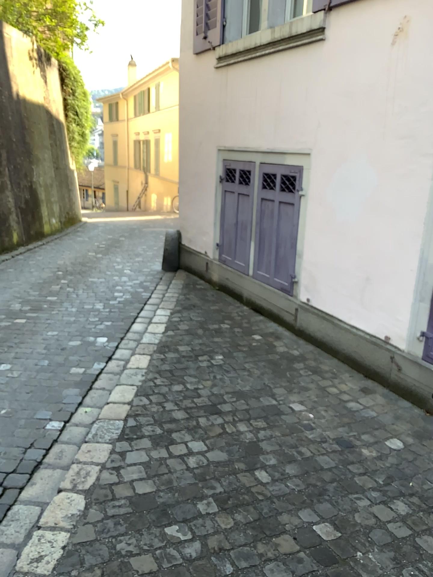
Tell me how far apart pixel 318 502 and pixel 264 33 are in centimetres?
381

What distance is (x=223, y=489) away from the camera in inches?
85.5

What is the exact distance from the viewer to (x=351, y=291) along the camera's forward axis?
3.67 metres

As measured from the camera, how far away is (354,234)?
3572 millimetres

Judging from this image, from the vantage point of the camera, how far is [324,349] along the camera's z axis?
3904 millimetres

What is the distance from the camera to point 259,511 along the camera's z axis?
2.06 meters

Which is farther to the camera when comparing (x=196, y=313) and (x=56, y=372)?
(x=196, y=313)

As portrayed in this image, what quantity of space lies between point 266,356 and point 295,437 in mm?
1149

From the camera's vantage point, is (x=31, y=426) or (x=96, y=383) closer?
(x=31, y=426)

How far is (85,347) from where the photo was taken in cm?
369

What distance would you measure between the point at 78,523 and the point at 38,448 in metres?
0.64

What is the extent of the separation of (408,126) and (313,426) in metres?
1.94

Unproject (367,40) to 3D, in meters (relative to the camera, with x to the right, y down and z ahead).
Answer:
(1.01, -1.66, 3.25)

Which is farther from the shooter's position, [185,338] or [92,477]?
[185,338]

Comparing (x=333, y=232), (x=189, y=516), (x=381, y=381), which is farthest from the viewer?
(x=333, y=232)

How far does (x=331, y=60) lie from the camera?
11.8 ft

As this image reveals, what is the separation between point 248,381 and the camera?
10.8ft

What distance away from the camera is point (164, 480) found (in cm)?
218

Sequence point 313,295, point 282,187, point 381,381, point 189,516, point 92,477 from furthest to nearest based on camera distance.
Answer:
point 282,187 > point 313,295 > point 381,381 > point 92,477 > point 189,516

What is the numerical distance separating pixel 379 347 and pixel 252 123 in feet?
8.16

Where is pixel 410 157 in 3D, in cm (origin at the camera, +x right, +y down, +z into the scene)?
(121, -81, 304)

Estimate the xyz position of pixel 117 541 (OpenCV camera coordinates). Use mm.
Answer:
(-374, 949, 1802)

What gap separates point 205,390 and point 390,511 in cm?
130
